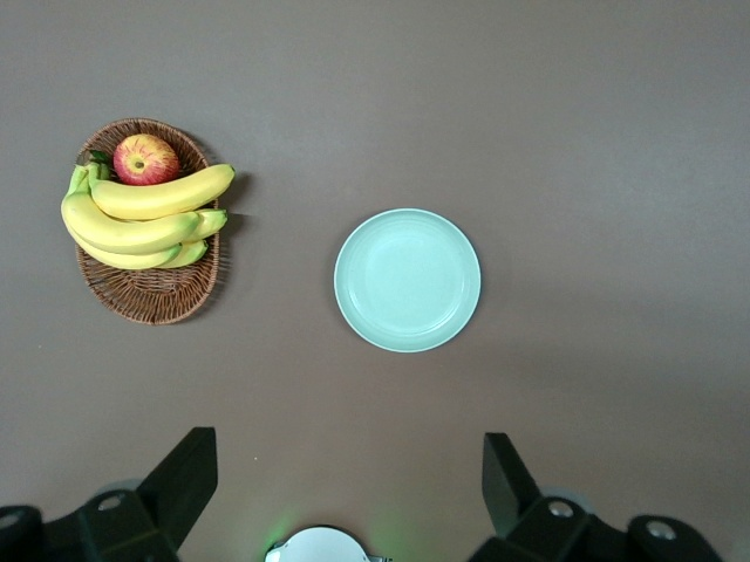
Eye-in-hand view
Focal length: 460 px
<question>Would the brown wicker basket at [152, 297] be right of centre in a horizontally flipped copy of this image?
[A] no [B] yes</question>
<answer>B</answer>
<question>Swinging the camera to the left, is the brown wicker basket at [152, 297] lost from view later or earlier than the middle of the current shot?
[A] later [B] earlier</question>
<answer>A</answer>
